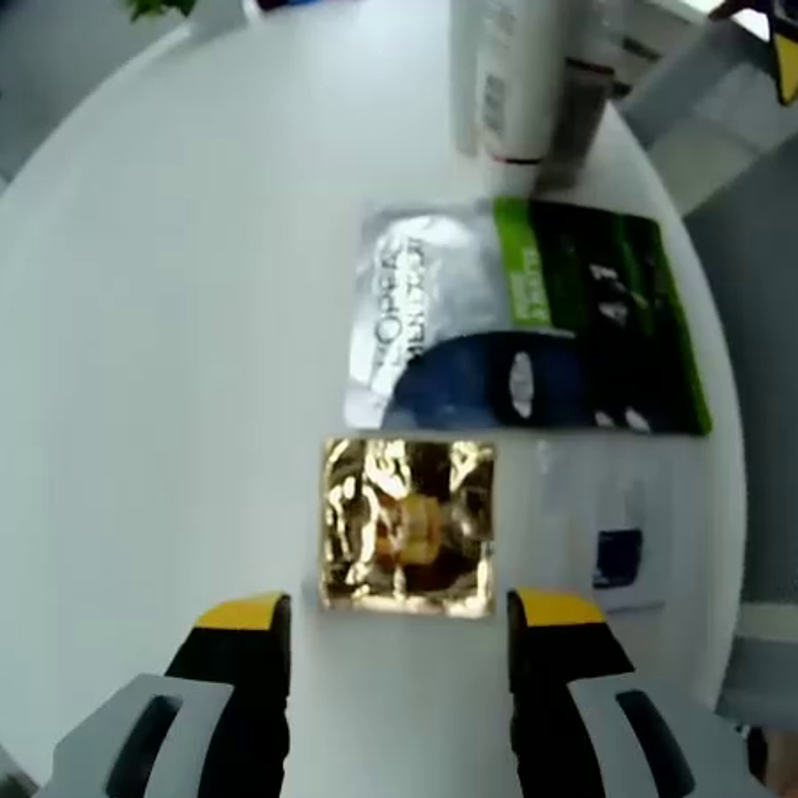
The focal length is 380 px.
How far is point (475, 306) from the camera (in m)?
0.14
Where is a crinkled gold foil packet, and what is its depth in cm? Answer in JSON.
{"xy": [407, 503], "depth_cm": 13.3}
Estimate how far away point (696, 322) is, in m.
0.13
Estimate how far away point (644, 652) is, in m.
0.11
